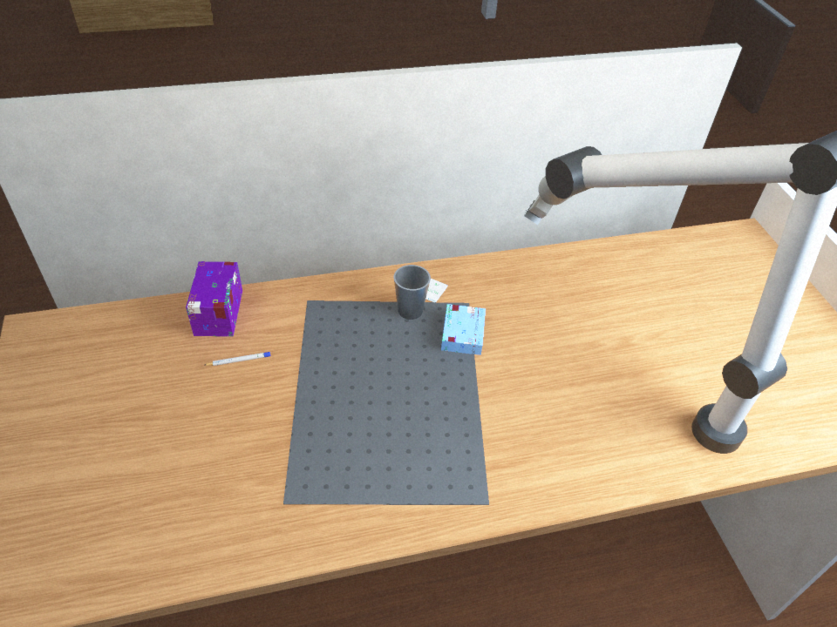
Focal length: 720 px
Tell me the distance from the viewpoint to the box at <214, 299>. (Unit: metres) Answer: 1.22 m or so.
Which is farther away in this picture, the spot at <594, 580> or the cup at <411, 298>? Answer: I'd go with the spot at <594, 580>.
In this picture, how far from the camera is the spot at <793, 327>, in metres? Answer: Roughly 1.34 m.
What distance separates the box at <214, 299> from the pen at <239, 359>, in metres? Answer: They're about 0.11 m apart.
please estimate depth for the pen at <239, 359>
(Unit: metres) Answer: I'd say 1.22 m.
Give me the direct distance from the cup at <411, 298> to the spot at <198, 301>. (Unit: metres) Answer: It comes to 0.36 m.
